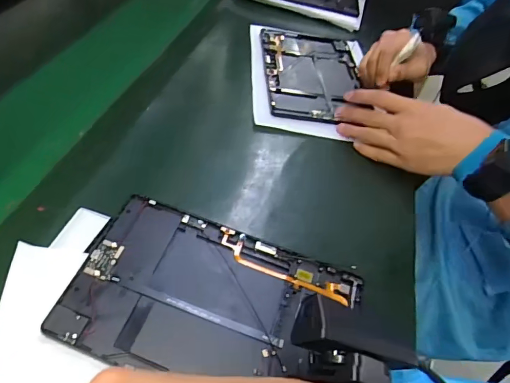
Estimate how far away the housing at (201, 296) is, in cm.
33.8
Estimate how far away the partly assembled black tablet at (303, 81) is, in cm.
62.3
